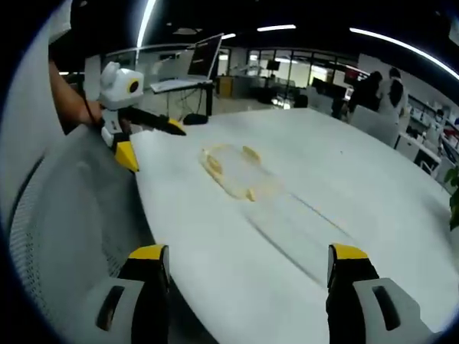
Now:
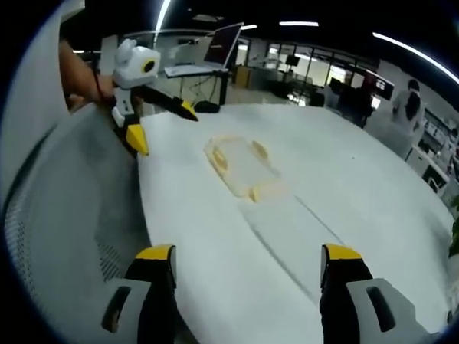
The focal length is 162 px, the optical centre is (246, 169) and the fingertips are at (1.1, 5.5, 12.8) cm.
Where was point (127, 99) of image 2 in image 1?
[115, 120]
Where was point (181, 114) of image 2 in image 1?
[168, 131]
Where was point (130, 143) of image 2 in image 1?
[120, 161]
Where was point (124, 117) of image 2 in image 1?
[113, 136]
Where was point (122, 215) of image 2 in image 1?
[126, 223]
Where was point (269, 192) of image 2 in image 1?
[265, 191]
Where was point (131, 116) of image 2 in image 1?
[120, 134]
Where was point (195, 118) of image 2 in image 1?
[182, 133]
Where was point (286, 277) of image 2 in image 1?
[292, 267]
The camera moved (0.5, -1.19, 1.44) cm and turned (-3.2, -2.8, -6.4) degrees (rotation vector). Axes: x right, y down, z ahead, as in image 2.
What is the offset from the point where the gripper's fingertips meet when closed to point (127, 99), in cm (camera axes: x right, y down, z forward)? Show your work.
Match in image 1: (115, 120)
Lens distortion: too large to triangulate
Depth ~ 19.0 cm
Right of the camera ~ -19.1 cm
Down from the camera ~ -11.2 cm
From the fingertips = (right, down, depth) - fingertips = (-19.1, -11.2, 19.0) - (1.1, 5.5, 12.8) = (-20.2, -16.7, 6.2) cm
Between the fingers? no
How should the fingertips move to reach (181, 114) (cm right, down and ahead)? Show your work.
Match in image 1: (168, 131)
Lens distortion: too large to triangulate
Depth ~ 27.9 cm
Right of the camera ~ -12.5 cm
Down from the camera ~ -10.5 cm
From the fingertips = (right, down, depth) - fingertips = (-12.5, -10.5, 27.9) - (1.1, 5.5, 12.8) = (-13.6, -16.0, 15.1) cm
Between the fingers? no
